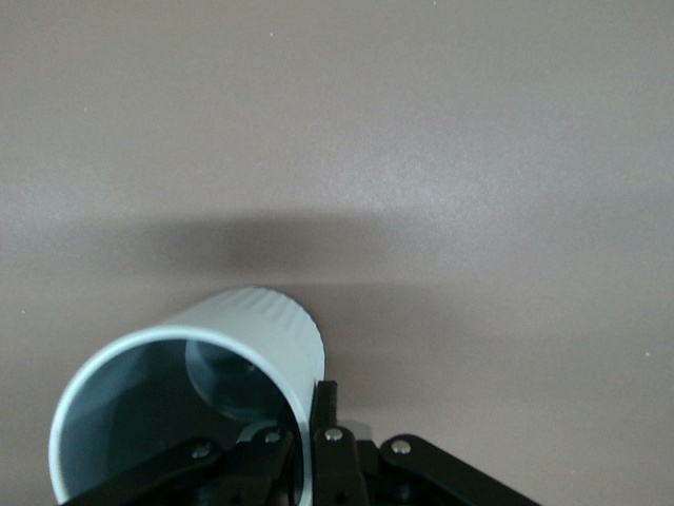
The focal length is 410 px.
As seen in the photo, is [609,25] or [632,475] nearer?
[609,25]

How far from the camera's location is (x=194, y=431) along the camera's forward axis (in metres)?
0.188

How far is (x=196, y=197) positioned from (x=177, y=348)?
77 millimetres

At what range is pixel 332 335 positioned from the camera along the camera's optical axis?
0.717 feet

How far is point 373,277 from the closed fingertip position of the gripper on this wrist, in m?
0.076

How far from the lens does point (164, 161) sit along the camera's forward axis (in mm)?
211

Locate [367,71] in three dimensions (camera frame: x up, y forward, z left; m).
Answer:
(0.093, 0.205, -0.014)

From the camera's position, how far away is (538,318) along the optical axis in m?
0.216

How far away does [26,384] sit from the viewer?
22.3cm

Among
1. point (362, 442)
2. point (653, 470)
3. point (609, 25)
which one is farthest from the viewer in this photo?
point (653, 470)

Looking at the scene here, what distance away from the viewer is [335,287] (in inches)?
8.50

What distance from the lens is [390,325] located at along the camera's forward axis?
0.217 metres

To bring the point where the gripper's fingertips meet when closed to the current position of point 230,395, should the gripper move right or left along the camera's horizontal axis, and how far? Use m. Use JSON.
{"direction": "left", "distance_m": 0.046}

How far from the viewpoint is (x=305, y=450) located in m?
0.127

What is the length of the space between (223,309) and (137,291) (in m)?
0.081

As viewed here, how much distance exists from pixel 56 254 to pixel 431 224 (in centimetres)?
20.0

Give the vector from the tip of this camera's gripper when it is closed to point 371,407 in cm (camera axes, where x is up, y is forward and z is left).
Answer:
(-2.4, 5.8, -2.8)

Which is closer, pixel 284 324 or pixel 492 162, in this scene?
pixel 284 324

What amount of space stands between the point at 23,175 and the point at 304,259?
0.155 m

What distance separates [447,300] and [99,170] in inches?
7.69

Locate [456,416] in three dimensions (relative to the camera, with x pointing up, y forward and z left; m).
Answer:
(-0.089, 0.221, -0.064)

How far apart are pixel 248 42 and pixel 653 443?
303 millimetres

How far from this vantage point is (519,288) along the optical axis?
0.703ft

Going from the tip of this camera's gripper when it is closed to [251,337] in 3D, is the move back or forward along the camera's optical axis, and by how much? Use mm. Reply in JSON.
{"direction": "back", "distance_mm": 26}

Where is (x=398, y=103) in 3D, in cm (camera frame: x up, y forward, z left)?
(7.7, 20.7, -3.0)

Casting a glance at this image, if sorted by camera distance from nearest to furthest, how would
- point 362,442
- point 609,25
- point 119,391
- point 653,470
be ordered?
1. point 362,442
2. point 119,391
3. point 609,25
4. point 653,470
